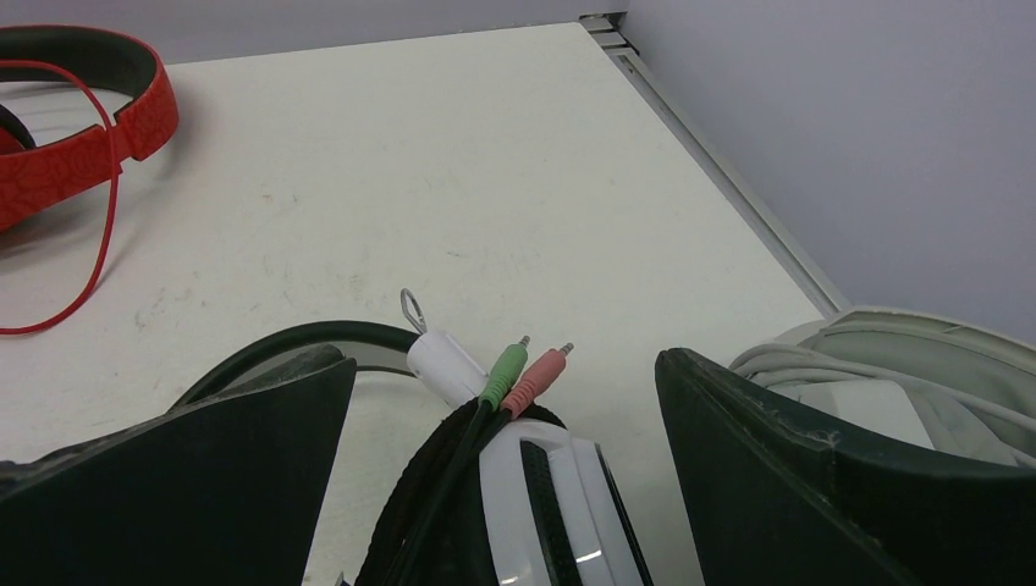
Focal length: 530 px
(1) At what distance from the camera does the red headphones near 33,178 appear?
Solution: The camera is 10.1 inches from the red headphones near 33,178.
